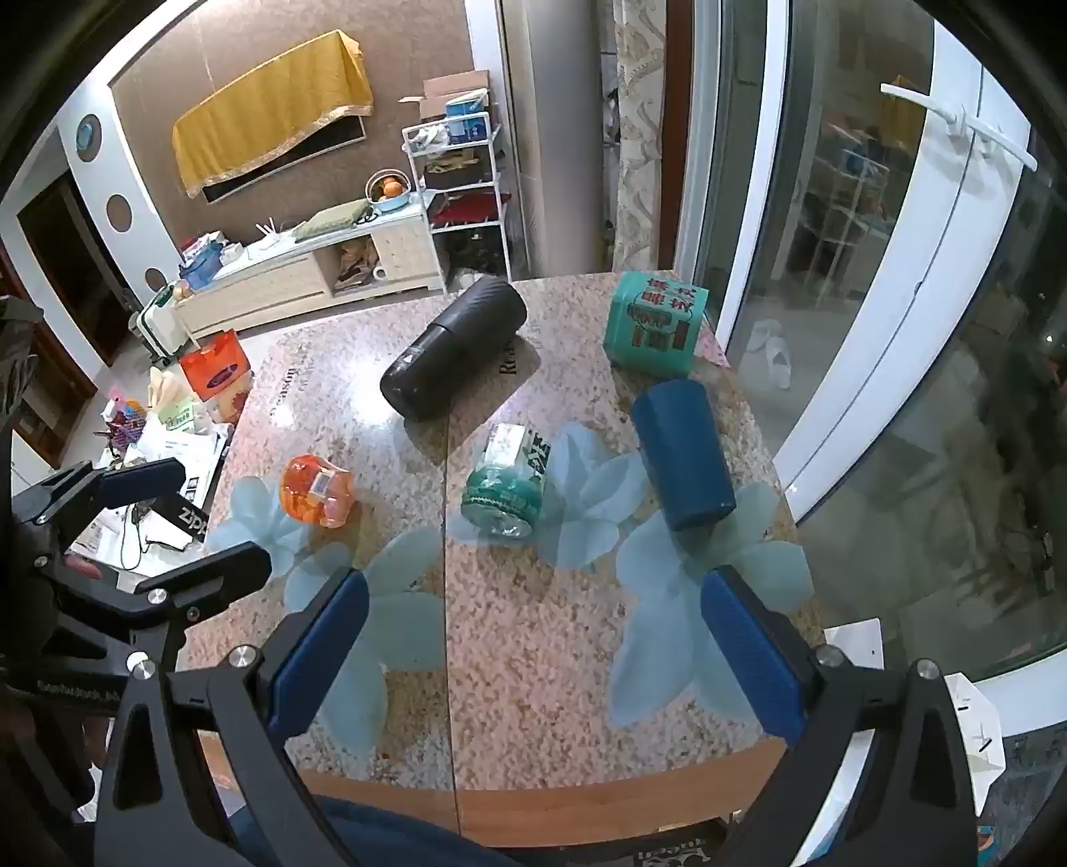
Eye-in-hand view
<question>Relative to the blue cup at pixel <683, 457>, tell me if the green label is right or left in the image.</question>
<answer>left</answer>
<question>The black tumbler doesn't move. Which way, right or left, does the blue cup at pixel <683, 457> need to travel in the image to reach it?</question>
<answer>left</answer>
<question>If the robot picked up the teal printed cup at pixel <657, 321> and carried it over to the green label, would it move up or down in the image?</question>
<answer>down</answer>
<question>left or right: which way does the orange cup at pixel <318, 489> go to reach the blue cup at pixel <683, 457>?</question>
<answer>right</answer>
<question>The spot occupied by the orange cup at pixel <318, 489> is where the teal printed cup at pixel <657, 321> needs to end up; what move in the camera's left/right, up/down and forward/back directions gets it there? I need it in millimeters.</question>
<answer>left 309 millimeters, down 158 millimeters, back 34 millimeters</answer>
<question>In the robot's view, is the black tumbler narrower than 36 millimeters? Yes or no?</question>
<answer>no</answer>
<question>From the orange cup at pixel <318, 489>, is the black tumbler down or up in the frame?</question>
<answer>up</answer>
